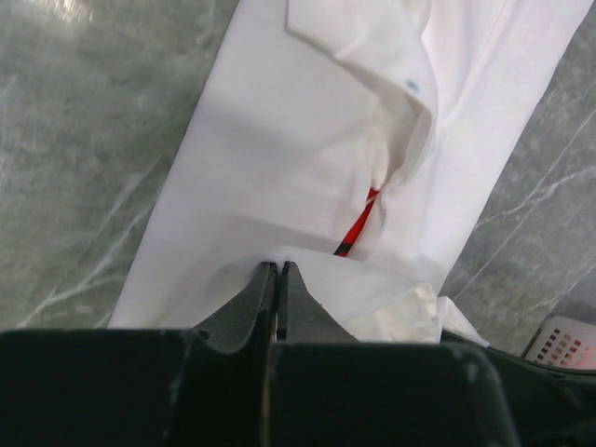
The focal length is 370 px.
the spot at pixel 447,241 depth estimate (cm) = 30.5
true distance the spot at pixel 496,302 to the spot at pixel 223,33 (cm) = 40.1
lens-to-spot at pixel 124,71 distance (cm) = 15.8
